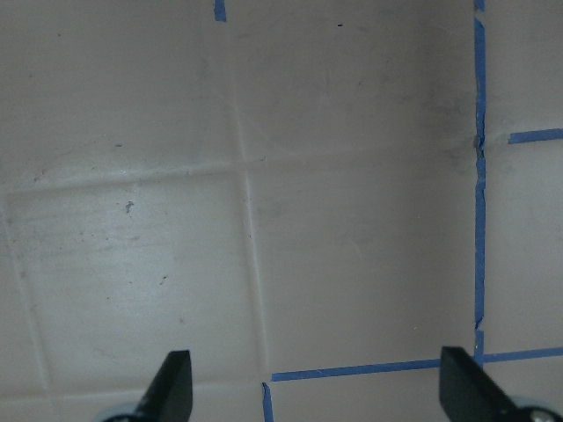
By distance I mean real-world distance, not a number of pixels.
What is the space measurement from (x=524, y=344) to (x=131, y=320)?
423 millimetres

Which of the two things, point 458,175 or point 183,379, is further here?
point 458,175

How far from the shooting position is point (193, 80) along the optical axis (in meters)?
0.381

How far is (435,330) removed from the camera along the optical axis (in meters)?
0.434

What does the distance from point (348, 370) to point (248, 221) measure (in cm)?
19.9

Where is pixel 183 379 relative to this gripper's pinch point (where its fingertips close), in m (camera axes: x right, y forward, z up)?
(-0.045, -0.025, 0.003)

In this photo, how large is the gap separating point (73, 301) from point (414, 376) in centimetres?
37.6

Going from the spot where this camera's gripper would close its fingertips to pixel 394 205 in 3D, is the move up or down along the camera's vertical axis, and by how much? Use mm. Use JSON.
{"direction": "up", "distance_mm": 63}

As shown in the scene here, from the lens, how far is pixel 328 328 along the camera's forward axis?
43.4cm

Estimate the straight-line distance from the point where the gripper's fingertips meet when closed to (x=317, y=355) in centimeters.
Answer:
30.0

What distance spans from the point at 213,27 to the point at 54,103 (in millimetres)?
167

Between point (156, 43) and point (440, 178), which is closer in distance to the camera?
point (156, 43)

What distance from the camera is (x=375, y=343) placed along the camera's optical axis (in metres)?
0.438

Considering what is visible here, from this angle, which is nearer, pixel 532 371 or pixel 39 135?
pixel 39 135

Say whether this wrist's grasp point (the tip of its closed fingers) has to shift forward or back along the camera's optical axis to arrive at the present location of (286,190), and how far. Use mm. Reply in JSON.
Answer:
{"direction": "forward", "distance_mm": 243}

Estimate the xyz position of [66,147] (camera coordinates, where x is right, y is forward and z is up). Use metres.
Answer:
(-0.214, 0.393, 0.059)

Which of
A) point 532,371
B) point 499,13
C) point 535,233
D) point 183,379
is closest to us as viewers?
point 183,379

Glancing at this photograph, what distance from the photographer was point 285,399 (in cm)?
45.3

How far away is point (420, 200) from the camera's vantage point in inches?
15.94

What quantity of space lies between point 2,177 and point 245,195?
24.0 cm

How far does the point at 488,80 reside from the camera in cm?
38.1

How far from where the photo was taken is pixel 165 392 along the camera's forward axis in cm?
11.7

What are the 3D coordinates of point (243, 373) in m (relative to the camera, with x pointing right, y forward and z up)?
(-0.048, 0.446, -0.181)

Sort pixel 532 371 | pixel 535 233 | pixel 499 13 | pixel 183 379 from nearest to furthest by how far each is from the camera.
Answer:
1. pixel 183 379
2. pixel 499 13
3. pixel 535 233
4. pixel 532 371

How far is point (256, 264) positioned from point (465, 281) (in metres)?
0.218

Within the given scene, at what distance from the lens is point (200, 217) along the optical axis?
0.409m

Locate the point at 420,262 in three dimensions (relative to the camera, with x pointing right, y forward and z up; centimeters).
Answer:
(13.7, 41.8, -5.6)
